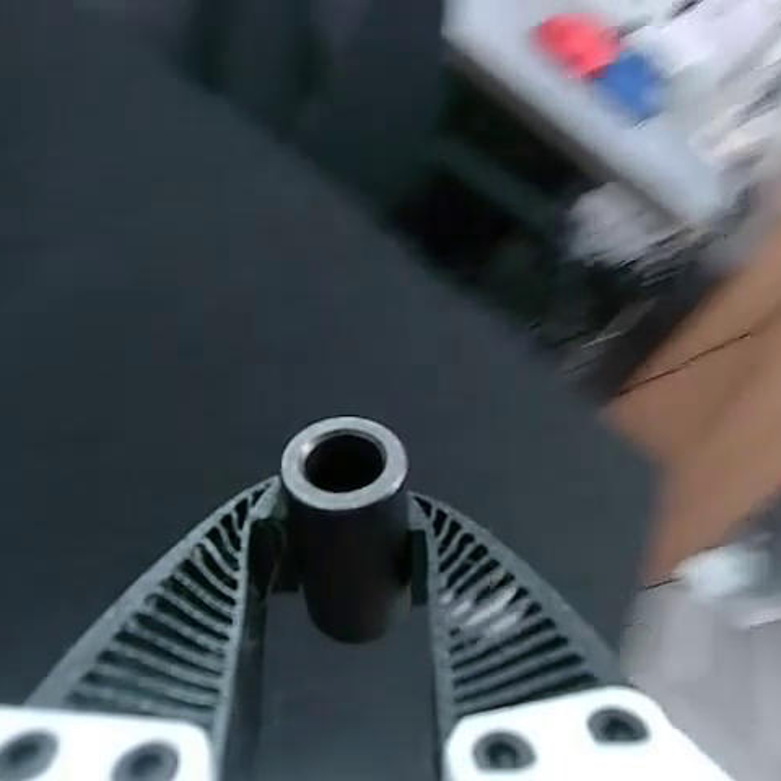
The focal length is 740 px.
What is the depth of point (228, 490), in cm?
24.9
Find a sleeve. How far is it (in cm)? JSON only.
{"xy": [349, 545], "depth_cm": 11.5}
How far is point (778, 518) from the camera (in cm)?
147.4
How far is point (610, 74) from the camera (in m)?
1.304
